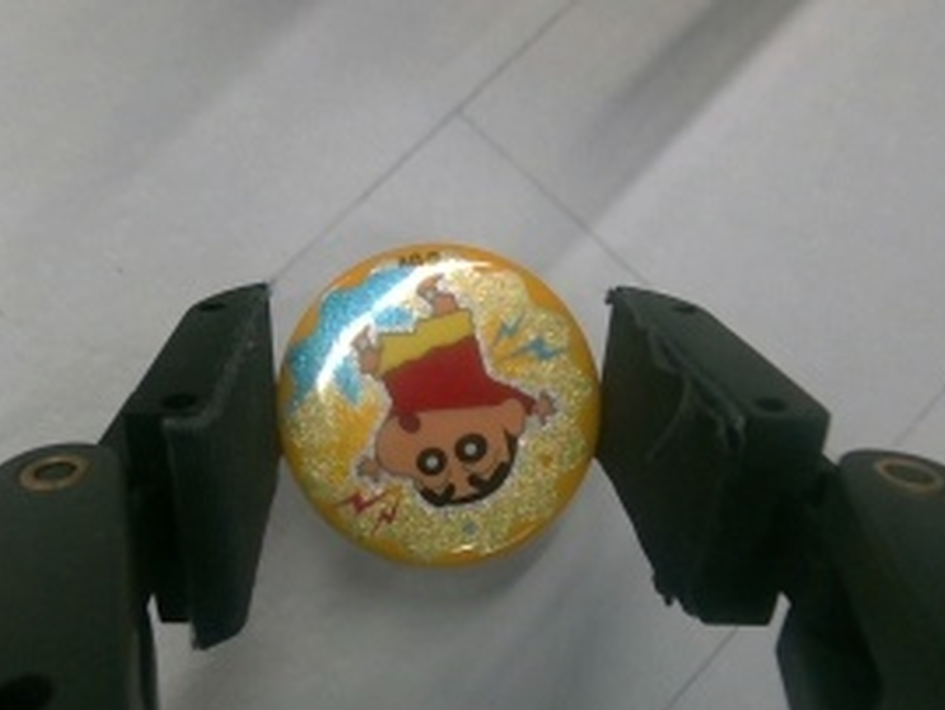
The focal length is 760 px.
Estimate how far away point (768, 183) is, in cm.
13.1
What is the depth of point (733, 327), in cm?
12.7
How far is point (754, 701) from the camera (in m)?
0.118
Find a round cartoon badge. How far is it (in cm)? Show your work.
Position in the image: (435, 372)
Endpoints: (439, 246), (439, 564)
Size in pixels = 564 - 246 = 318 px
Actual size ≈ 4.0 cm
Depth = focal length · actual size / size in pixels = 760 · 4.0 / 318 = 9.6 cm
